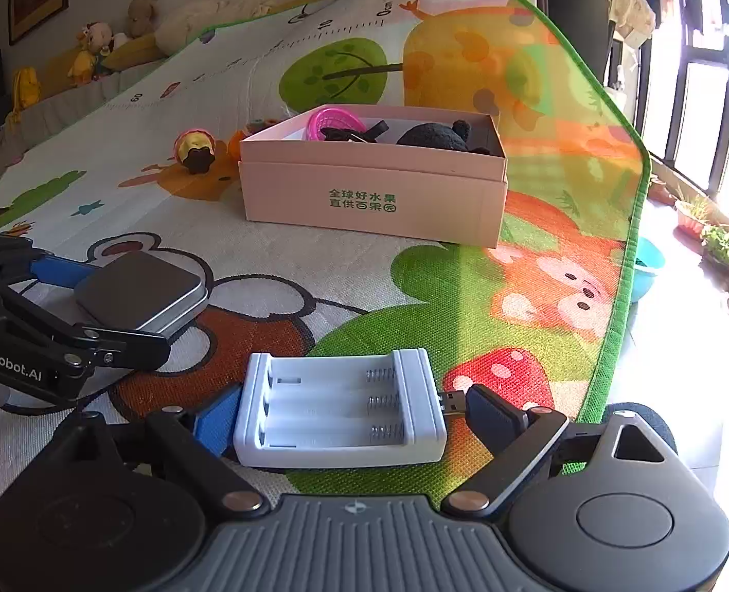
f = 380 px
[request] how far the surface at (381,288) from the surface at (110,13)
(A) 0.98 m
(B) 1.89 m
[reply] B
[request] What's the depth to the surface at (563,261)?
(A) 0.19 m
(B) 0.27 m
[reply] B
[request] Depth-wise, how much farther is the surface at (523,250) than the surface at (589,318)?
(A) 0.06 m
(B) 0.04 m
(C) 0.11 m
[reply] A
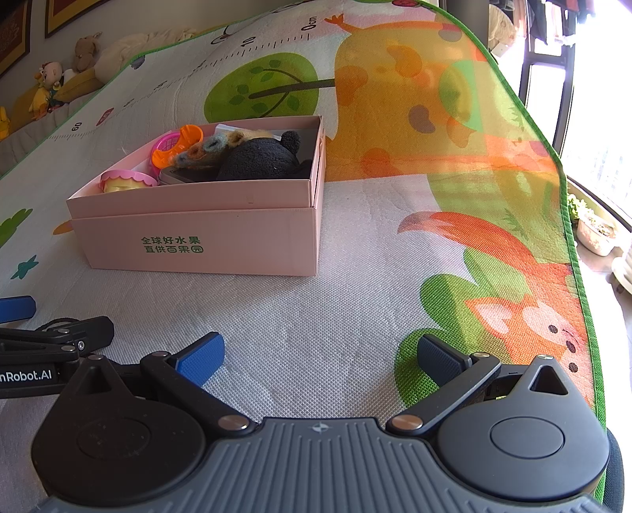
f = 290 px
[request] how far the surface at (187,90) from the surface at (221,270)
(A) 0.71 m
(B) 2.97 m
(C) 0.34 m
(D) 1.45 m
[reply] C
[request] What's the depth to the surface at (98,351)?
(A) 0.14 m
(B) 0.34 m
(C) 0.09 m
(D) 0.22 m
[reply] A
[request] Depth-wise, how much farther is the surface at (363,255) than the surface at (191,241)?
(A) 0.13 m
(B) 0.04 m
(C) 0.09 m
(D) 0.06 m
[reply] B
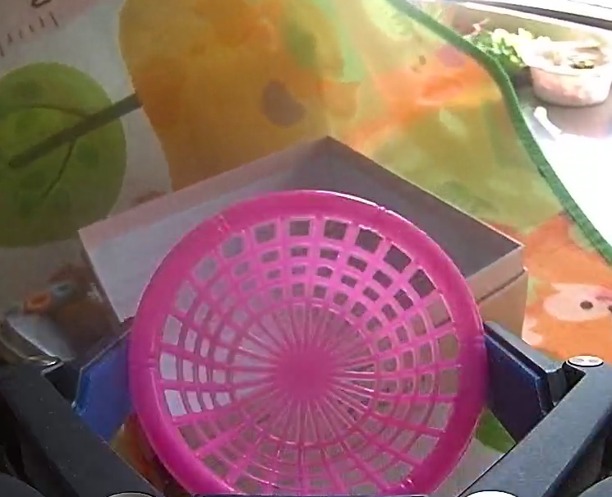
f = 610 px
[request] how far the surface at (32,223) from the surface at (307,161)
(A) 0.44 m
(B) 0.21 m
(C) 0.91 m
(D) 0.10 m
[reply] B
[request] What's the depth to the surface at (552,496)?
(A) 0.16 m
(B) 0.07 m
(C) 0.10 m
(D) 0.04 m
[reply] B
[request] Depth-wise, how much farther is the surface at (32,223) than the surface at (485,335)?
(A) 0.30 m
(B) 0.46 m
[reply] A
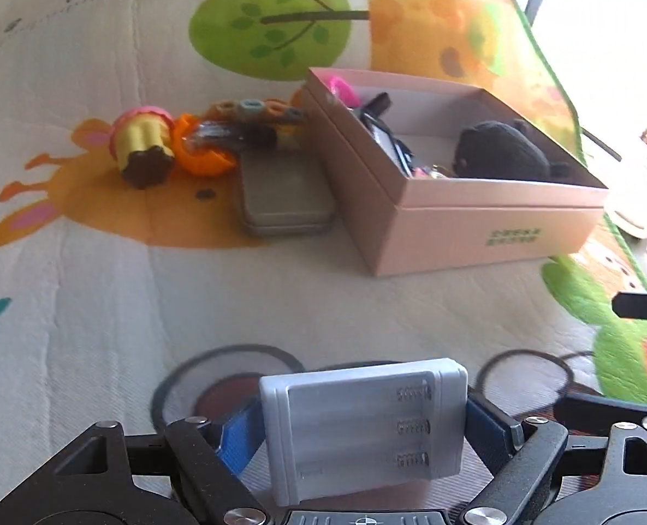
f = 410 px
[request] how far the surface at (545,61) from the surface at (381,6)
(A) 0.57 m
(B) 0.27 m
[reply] B
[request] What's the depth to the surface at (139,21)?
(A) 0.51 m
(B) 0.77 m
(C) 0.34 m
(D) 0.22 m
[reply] C
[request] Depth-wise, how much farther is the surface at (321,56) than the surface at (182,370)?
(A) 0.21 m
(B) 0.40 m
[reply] A
